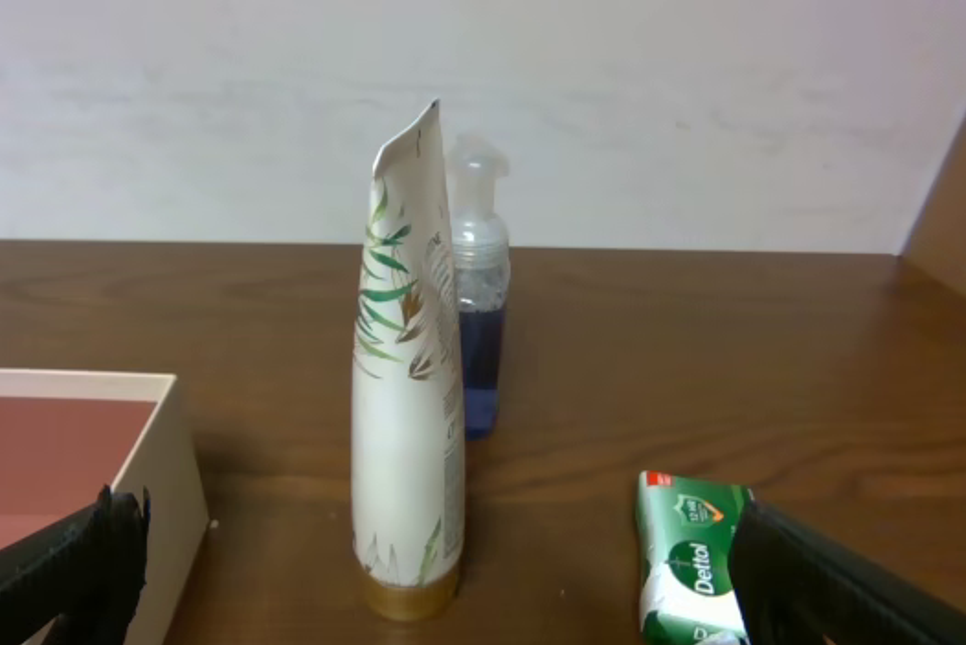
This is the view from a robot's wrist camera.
### Let's figure out how wide the white tube near (406, 405) is. Round it.
About 4 cm

### How far away does the white tube near (406, 405) sit from the point where this was shot? Round it.
About 21 cm

### Which of these is closer to the viewer: the green soap packet near (696, 587) or the pump bottle near (478, 350)?
The green soap packet

